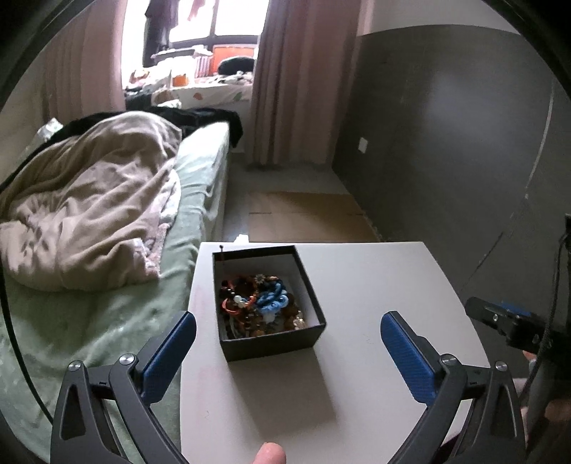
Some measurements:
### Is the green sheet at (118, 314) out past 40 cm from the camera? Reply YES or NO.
NO

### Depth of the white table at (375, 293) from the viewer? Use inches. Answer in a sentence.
Relative to the camera, the white table at (375, 293) sits at a depth of 12.2 in.

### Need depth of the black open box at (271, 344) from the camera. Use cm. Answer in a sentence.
The z-distance from the camera to the black open box at (271, 344) is 20.3 cm.

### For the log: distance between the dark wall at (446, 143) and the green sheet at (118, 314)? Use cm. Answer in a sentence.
Going straight from the dark wall at (446, 143) to the green sheet at (118, 314) covers 104.7 cm.

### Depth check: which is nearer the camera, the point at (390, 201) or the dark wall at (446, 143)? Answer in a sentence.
Checking the point at (390, 201) against the dark wall at (446, 143), the one with less depth is the dark wall at (446, 143).

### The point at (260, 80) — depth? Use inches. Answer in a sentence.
The z-distance from the camera to the point at (260, 80) is 43.6 in.

